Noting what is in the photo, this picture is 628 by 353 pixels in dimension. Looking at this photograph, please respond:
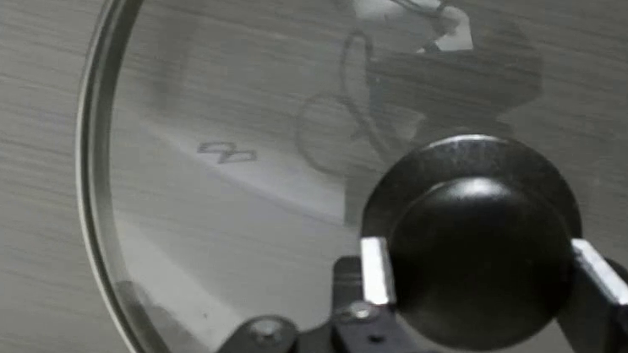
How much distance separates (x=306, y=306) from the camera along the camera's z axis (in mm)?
254

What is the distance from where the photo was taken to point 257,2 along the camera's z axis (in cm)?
21.9

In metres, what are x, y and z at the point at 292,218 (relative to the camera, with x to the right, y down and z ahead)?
(-0.008, 0.016, 0.242)

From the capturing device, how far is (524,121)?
0.712 ft

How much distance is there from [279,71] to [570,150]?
0.108 metres

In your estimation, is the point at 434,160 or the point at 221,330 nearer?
the point at 434,160

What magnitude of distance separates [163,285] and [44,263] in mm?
51

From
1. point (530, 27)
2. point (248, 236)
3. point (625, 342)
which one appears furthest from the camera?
point (248, 236)

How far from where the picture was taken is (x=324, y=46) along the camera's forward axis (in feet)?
0.722

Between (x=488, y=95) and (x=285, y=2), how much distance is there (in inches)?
3.06

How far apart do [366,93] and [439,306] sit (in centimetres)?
9.6

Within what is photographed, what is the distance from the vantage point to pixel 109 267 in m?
0.217

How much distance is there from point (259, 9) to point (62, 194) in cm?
11.0

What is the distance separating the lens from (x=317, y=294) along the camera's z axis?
252 millimetres

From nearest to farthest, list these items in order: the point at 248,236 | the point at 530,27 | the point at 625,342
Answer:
the point at 625,342 → the point at 530,27 → the point at 248,236

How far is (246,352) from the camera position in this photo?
0.366 feet

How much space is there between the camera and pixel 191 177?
243mm

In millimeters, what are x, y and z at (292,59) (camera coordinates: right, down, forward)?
(-7, -41, 223)

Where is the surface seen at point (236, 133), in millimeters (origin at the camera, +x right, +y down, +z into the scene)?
(-29, -16, 235)

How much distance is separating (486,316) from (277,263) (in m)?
0.116

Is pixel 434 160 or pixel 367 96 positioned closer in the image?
pixel 434 160

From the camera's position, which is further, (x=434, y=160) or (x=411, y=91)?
(x=411, y=91)

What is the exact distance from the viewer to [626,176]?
0.217 m
